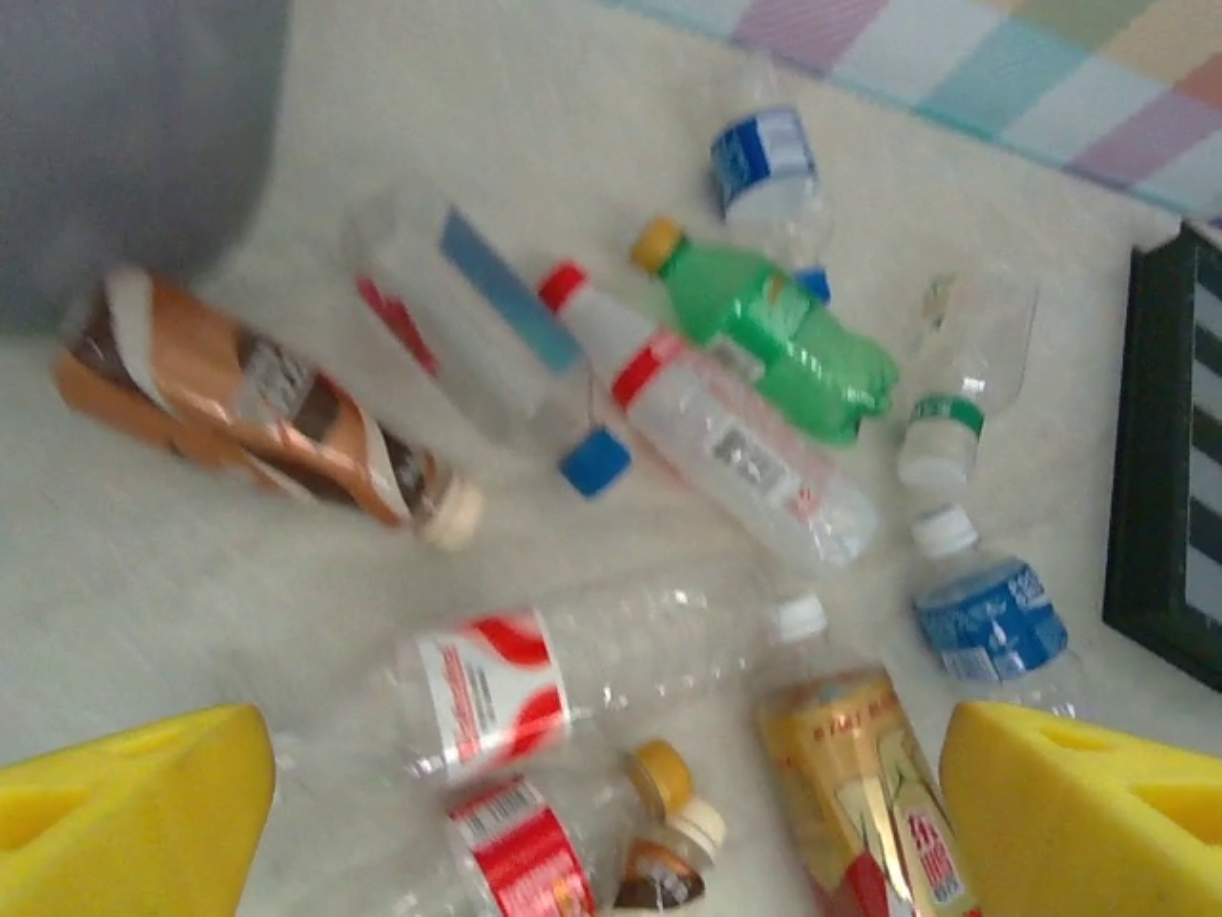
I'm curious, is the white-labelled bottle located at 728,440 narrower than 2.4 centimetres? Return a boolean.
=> False
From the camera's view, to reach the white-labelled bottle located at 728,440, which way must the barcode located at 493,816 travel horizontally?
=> Right
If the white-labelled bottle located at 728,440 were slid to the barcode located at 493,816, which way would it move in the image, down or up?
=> Down
